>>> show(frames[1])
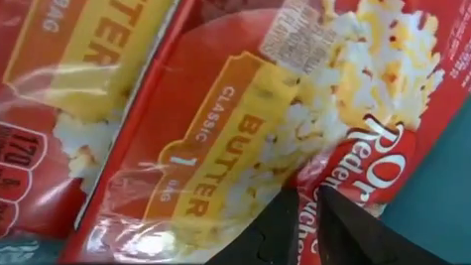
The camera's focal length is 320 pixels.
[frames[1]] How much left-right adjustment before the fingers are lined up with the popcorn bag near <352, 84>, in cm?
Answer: right: 1.2 centimetres
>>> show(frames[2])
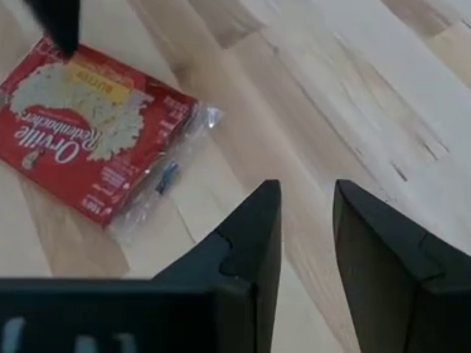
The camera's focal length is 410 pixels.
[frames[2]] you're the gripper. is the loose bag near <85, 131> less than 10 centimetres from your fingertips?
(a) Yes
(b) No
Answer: b
